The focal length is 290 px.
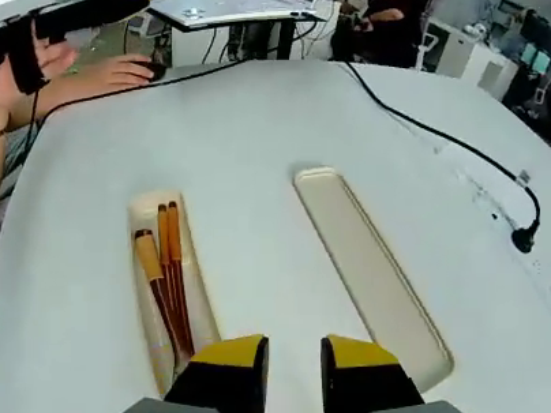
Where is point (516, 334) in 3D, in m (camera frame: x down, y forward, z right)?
(0.129, 0.188, 0.235)

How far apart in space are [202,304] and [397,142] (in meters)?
0.337

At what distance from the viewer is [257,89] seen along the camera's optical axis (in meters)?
0.443

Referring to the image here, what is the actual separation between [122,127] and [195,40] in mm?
1718

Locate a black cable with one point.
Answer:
(456, 141)

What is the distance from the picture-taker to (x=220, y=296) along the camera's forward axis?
0.207 m

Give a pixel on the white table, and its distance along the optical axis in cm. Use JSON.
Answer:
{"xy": [273, 127], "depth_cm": 36.7}

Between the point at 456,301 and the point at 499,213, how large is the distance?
0.185 meters

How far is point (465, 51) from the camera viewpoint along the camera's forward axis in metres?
2.280

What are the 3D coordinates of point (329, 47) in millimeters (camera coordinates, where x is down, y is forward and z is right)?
(-1198, 1893, 385)

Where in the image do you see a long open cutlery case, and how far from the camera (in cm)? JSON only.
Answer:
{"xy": [147, 331], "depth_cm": 17.9}

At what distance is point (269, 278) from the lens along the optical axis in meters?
0.222

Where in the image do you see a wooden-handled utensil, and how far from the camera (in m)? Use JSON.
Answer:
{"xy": [147, 263], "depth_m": 0.205}

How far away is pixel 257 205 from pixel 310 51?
1.919 m

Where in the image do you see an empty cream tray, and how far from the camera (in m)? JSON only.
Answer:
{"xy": [368, 270], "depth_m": 0.233}

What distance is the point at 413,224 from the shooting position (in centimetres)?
27.6

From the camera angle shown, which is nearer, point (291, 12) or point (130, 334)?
point (130, 334)

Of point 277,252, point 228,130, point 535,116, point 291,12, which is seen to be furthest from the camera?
point 535,116

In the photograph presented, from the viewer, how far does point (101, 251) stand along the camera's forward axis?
0.218 m

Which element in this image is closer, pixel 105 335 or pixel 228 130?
pixel 105 335

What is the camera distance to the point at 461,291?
22.3 centimetres

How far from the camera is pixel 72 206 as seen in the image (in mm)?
245
